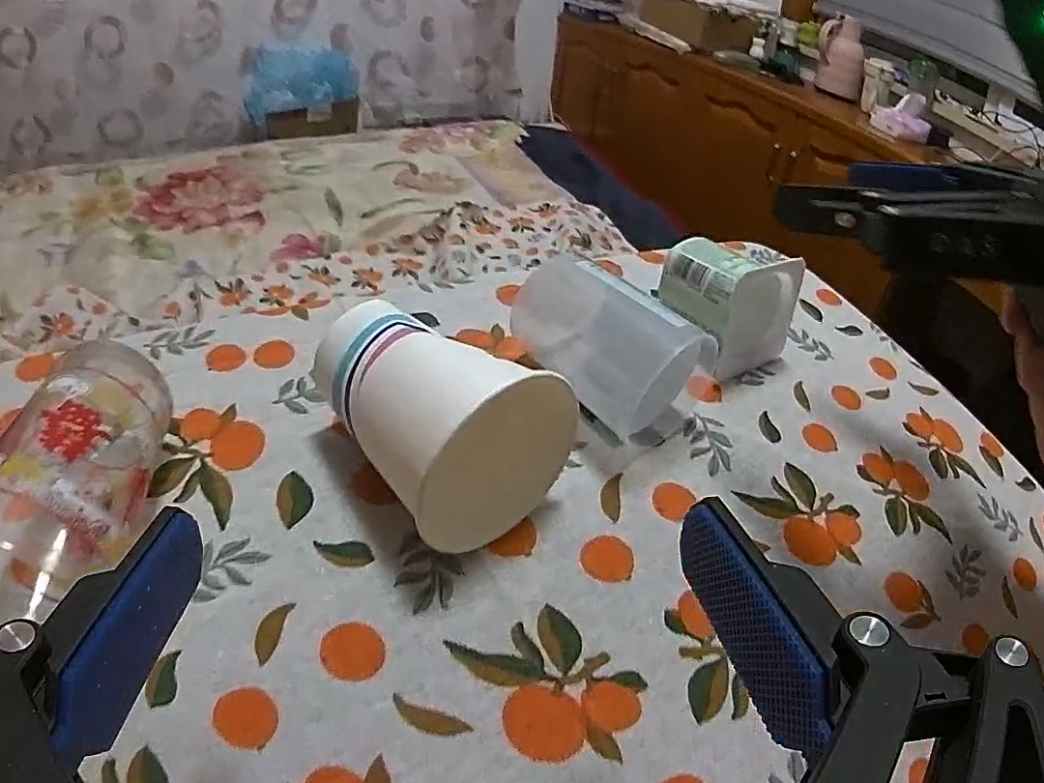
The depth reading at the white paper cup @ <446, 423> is 0.17 meters.
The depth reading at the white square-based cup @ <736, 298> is 0.26 meters.
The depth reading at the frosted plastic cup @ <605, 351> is 0.24 meters.
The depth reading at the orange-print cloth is 0.16 meters.
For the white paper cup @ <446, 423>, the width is 0.06 meters.
